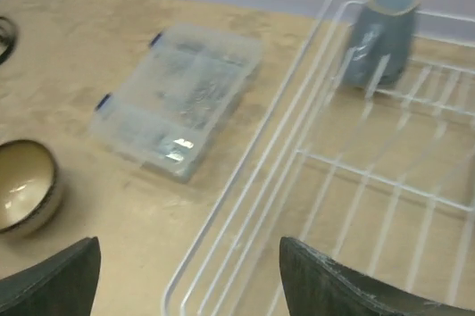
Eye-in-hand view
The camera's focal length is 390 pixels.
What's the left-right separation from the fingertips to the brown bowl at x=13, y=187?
206 millimeters to the left
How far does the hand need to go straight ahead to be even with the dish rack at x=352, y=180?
about 184 millimeters
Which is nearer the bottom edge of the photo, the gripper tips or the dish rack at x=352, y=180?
the gripper tips
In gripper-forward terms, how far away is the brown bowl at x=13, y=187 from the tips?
about 223 millimeters
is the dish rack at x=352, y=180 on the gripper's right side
yep
